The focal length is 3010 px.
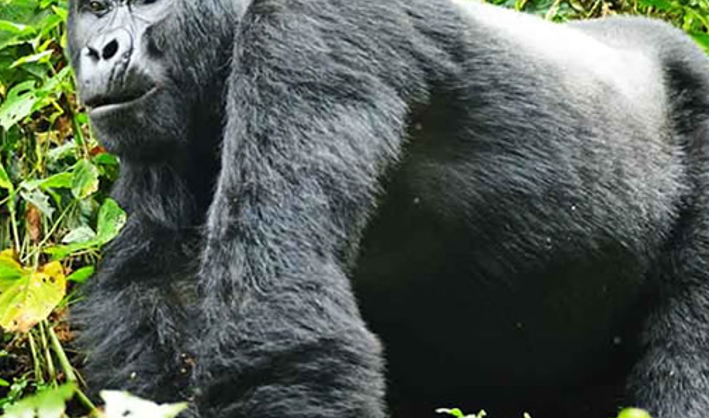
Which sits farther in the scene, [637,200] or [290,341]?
[637,200]

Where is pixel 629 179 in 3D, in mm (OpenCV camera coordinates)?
(718, -77, 7857)

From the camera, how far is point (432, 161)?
7379 millimetres

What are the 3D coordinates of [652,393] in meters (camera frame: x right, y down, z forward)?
(0.75, 0.46, 7.58)

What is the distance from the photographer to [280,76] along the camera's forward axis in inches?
260

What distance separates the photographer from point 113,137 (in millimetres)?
7010

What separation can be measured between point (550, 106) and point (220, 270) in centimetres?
157

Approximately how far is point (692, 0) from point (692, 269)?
3.31 meters

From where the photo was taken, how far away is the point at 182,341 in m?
7.12

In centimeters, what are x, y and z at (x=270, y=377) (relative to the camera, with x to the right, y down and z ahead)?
(-17, 34, 609)

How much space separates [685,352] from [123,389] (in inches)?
59.5

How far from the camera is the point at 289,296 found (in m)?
6.15

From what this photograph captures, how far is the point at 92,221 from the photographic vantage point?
8255 millimetres

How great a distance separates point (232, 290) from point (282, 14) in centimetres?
83

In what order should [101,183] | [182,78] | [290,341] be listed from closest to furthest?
[290,341], [182,78], [101,183]

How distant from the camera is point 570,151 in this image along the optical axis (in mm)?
7639

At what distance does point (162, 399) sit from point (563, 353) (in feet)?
4.99

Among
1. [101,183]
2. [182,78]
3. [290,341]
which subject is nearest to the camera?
[290,341]

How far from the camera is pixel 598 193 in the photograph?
7715 mm

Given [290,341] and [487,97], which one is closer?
[290,341]

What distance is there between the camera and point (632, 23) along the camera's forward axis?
9.30 m

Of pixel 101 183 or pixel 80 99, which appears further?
pixel 101 183

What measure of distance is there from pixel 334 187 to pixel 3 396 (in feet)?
6.98
